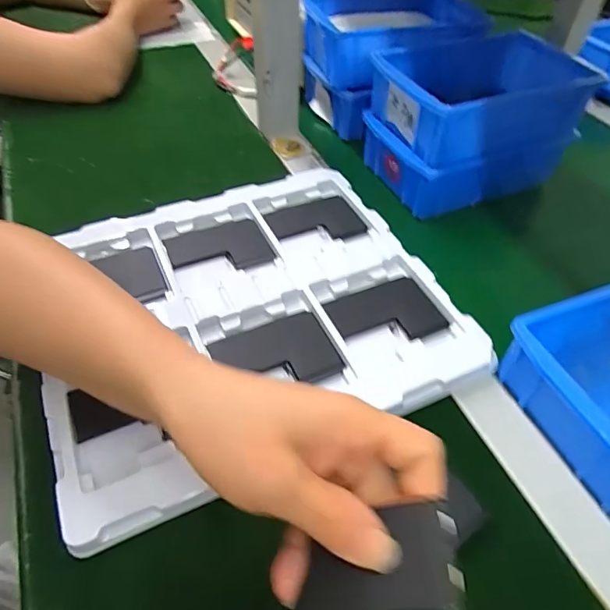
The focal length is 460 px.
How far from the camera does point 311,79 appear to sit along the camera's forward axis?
61.0 cm

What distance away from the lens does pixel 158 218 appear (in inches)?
17.59

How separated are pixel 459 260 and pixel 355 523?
0.522 m

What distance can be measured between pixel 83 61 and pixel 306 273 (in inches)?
18.10

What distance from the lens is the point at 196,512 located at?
291mm

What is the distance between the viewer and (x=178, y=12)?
834 mm

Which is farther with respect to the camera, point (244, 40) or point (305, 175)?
point (244, 40)

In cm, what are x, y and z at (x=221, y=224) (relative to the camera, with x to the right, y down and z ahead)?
(-8.3, -8.0, 46.1)

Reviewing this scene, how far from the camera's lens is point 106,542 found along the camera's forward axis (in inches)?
10.70

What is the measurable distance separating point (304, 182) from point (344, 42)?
162 millimetres

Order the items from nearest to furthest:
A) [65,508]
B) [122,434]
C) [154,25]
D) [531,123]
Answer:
[65,508] → [122,434] → [531,123] → [154,25]

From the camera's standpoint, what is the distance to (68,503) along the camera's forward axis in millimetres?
274

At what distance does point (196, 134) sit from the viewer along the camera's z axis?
61.1 cm

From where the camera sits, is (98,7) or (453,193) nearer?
(453,193)

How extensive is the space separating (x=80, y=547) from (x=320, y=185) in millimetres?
385

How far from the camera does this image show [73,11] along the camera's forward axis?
0.872 metres

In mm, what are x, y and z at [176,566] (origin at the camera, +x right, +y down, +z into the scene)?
(-77, 157, 278)

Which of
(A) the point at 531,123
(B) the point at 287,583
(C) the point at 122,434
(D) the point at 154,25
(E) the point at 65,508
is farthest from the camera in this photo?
(D) the point at 154,25

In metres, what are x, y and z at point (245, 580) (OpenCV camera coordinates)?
(-0.035, 0.164, 0.275)

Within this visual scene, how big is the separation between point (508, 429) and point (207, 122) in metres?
0.508

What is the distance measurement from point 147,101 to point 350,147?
0.922ft

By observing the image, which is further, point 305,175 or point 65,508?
point 305,175

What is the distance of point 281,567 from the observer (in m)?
0.204
